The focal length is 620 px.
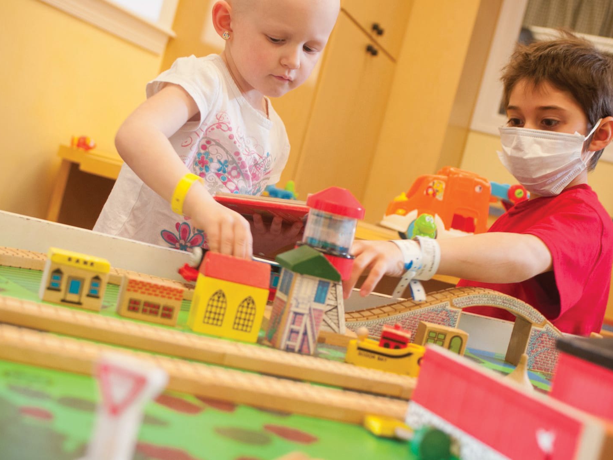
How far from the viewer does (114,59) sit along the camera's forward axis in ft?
7.80

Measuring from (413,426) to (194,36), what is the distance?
7.41ft

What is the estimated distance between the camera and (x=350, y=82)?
300 cm

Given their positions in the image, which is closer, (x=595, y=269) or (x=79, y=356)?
(x=79, y=356)

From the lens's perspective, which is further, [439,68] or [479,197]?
[439,68]

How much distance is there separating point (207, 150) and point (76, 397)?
2.87 ft

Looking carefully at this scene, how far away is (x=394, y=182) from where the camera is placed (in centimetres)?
356

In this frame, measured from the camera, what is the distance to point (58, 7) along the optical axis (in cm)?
211

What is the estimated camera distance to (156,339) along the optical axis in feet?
1.82

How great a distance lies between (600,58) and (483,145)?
2422 mm

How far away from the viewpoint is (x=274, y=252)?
3.86 ft

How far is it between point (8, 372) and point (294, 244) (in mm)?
721

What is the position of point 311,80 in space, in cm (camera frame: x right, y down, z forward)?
(2, -65, 266)

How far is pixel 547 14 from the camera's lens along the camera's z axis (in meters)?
3.63

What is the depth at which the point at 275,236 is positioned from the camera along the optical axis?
3.64 feet

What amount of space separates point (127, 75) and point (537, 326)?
78.0 inches

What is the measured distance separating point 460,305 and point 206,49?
1.89 m

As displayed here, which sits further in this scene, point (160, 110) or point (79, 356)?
point (160, 110)

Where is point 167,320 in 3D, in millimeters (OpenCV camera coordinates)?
(-150, 97, 660)

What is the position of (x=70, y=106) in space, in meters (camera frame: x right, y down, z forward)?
(-0.88, -0.46, 2.29)

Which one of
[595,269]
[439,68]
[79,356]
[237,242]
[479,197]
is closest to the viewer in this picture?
[79,356]

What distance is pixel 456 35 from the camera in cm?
336

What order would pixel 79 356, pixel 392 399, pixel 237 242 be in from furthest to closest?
pixel 237 242 → pixel 392 399 → pixel 79 356
